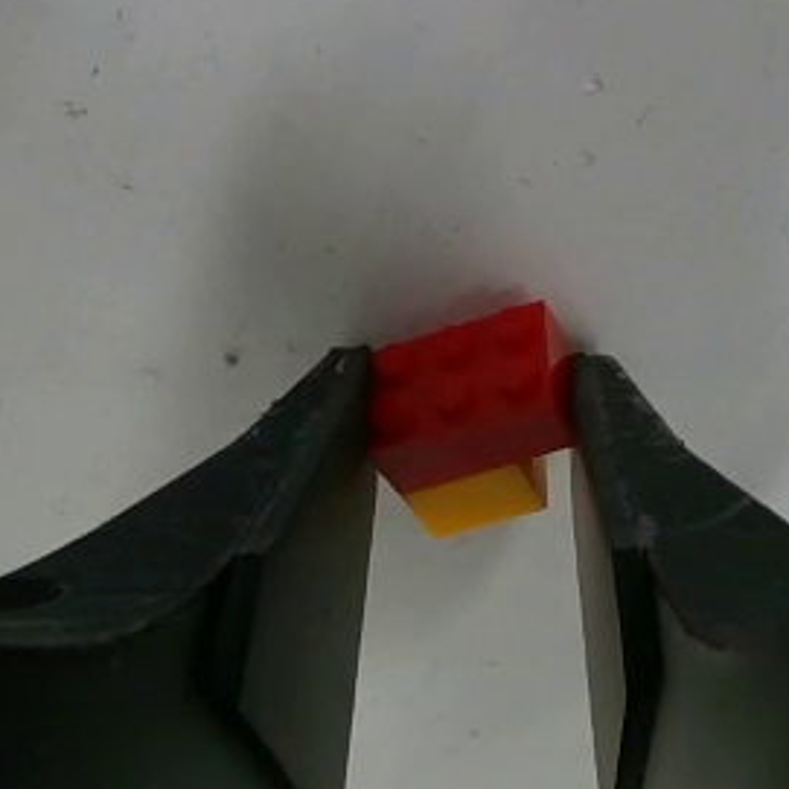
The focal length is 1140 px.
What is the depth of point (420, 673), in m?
0.180
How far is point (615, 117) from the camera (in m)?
0.131
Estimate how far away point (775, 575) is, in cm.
7.7
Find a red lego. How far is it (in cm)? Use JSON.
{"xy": [470, 397], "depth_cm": 13.7}
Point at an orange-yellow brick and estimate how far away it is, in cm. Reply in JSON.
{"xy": [496, 496], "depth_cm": 14.7}
